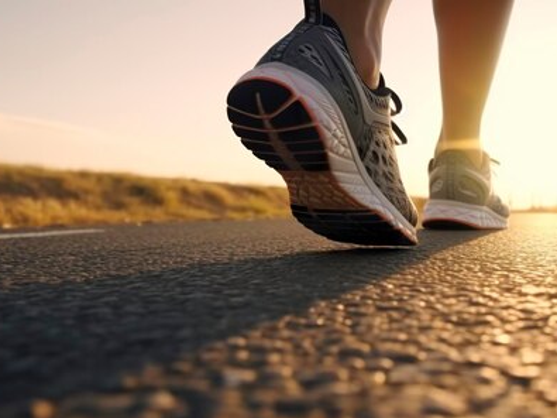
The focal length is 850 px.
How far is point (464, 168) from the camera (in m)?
1.350
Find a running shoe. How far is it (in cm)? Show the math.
Pixel: (463, 194)
Edges: (436, 156), (488, 229)
Size in the image = sqrt((488 - 436)^2 + (229 - 156)^2) = 90 px
Actual size: about 14.3 cm
Distance = focal length * actual size / size in the image = 850 * 14.3 / 90 = 135.1 cm
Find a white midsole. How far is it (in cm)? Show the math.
Pixel: (334, 141)
Edges: (277, 62), (411, 237)
Size in the image = sqrt((411 - 277)^2 + (237 - 62)^2) = 220 px
Actual size: about 21.4 cm
Distance = focal length * actual size / size in the image = 850 * 21.4 / 220 = 82.7 cm
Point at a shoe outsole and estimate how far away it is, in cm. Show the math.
Pixel: (313, 157)
Edges: (246, 75), (385, 245)
Size in the image = sqrt((385 - 246)^2 + (245 - 75)^2) = 220 px
Actual size: about 21.0 cm
Distance = focal length * actual size / size in the image = 850 * 21.0 / 220 = 81.1 cm
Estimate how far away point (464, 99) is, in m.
1.360
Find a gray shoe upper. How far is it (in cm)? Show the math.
Pixel: (350, 102)
Edges: (299, 23), (416, 222)
Size in the image = sqrt((416 - 299)^2 + (222 - 23)^2) = 231 px
Actual size: about 24.3 cm
Distance = focal length * actual size / size in the image = 850 * 24.3 / 231 = 89.4 cm
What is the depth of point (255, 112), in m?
0.783
